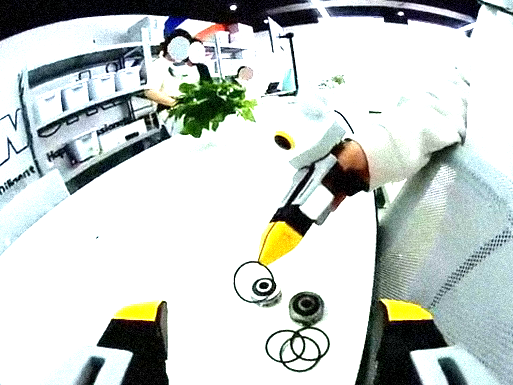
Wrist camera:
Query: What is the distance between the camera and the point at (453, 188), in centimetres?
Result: 20.2 cm
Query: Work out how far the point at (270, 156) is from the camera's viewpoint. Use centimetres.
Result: 71.9 cm
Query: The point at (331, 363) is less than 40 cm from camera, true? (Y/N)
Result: Y
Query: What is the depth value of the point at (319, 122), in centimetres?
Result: 22.6 cm
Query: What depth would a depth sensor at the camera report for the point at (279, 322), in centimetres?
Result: 23.6 cm
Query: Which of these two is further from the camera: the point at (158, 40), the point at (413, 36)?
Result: the point at (413, 36)
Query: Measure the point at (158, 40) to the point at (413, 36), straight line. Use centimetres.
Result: 492.3 cm
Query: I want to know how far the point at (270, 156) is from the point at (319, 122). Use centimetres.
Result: 49.4 cm
